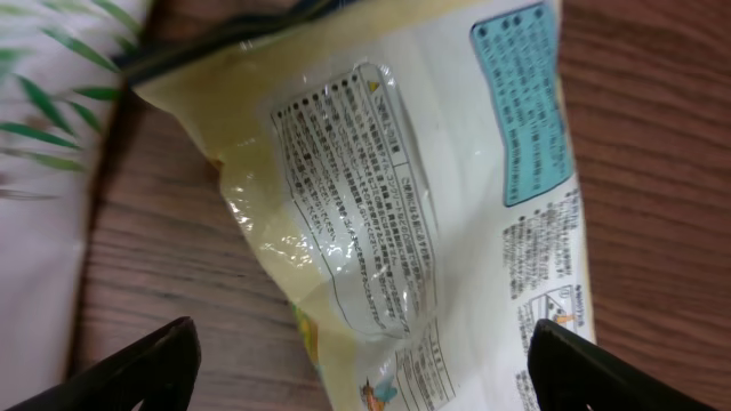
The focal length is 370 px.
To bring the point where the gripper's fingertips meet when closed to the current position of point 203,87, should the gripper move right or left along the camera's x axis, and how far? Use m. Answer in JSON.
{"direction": "left", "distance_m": 0.040}

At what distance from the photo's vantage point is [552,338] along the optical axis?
0.08 meters

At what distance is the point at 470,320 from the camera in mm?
140

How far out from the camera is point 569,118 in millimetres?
154

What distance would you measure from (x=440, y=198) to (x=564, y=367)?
0.177 feet

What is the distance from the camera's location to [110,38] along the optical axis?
8.7cm

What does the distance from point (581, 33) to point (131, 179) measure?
0.579 feet

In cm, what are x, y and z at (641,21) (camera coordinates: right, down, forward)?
(11.2, -7.3, 14.7)

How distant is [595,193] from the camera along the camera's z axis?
168 mm

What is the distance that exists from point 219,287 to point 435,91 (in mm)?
108

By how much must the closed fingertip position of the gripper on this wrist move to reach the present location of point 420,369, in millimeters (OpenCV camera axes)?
(22, 27, 43)

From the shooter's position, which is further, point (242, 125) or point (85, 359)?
point (85, 359)

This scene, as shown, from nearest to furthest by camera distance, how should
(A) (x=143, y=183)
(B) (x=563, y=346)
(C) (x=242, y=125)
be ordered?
1. (B) (x=563, y=346)
2. (C) (x=242, y=125)
3. (A) (x=143, y=183)

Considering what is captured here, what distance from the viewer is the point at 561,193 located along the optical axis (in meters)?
0.13

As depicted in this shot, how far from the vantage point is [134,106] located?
0.12 meters

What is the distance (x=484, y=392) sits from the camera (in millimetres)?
153

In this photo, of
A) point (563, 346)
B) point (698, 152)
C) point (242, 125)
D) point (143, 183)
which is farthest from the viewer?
point (698, 152)

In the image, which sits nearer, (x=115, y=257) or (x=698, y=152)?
(x=115, y=257)

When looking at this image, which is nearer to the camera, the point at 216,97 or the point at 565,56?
the point at 216,97

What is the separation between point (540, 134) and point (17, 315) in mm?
174

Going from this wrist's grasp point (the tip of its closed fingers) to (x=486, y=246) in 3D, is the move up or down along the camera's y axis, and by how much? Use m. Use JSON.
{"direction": "up", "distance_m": 0.020}

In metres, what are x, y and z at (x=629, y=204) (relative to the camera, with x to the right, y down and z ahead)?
(0.126, 0.001, 0.173)

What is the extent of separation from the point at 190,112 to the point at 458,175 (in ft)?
0.25

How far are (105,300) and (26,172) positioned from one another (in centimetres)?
6.8

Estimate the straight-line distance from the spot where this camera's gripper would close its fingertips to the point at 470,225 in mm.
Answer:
52

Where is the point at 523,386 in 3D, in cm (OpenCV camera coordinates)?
(7.0, 7.9, 15.9)

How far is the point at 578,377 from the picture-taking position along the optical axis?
0.244ft
